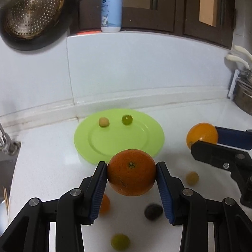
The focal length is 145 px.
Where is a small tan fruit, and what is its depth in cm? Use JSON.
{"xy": [104, 122], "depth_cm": 37.8}
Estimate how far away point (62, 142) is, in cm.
33.7
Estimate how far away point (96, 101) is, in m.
0.427
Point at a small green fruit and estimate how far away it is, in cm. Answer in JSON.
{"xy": [127, 119], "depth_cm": 38.8}
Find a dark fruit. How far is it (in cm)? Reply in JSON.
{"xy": [154, 211], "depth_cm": 19.2}
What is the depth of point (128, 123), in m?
0.393
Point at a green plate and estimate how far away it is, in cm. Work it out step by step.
Location: (145, 142)
Edge pixels: (73, 141), (162, 129)
Apparent span = √((162 − 73)² + (141 − 129)²) = 90 px
Real span ≈ 22.1 cm
Distance from the camera = focal length × real span / apparent span = 145 × 22.1 / 90 = 35.6 cm
